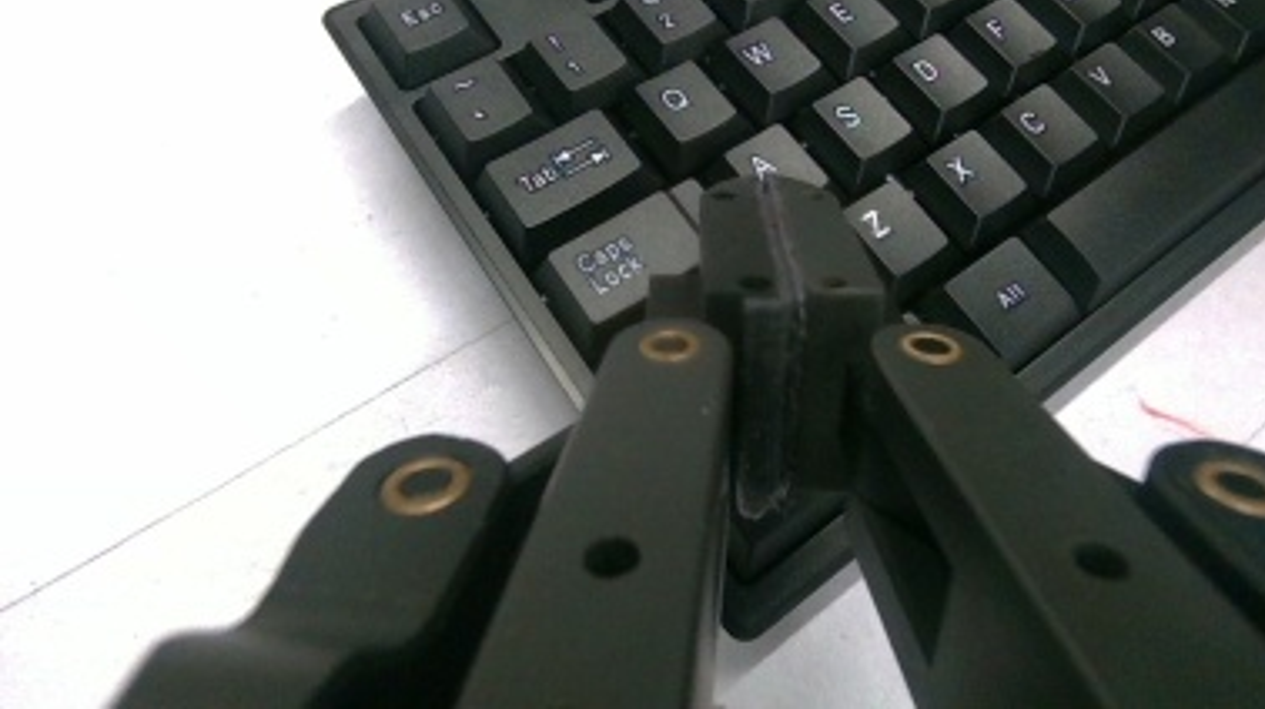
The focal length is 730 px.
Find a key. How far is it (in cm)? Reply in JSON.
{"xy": [573, 178], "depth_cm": 11.5}
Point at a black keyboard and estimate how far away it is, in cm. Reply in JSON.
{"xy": [1062, 81], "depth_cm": 13.5}
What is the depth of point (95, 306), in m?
0.121
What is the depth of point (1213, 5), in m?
0.143
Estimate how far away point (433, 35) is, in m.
0.124
